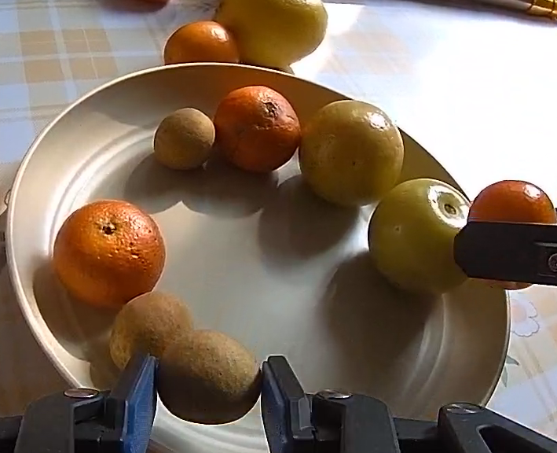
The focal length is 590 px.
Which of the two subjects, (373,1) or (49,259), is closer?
(49,259)

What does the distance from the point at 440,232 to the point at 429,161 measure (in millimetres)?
65

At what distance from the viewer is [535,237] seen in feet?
0.55

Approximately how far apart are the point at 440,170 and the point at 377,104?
3.36 inches

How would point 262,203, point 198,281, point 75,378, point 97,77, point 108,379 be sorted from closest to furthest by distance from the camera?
point 75,378 → point 108,379 → point 198,281 → point 262,203 → point 97,77

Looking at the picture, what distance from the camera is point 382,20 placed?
1.356ft

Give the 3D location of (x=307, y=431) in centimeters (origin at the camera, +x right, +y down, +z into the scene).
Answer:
(0.6, 3.8, 10.4)

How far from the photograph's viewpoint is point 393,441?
0.284 feet

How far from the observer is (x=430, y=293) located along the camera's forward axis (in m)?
0.23

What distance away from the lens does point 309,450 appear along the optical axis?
0.10 m

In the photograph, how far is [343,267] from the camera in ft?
0.78

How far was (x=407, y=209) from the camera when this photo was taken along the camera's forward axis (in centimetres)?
22.0

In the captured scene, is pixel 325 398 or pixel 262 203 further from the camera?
pixel 262 203

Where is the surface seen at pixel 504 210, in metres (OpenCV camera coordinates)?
(0.080, -0.006, 0.198)

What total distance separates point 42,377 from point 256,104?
13.9cm

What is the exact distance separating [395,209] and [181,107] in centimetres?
10.8

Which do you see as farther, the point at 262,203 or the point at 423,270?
the point at 262,203

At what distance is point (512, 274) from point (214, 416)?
0.328 ft

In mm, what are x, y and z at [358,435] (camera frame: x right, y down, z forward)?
(13, 33, 90)

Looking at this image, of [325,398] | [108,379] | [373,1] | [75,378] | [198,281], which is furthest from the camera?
[373,1]

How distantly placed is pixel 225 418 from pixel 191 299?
0.07m

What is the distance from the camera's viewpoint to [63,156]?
21.5 cm

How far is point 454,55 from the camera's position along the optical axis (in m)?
0.41
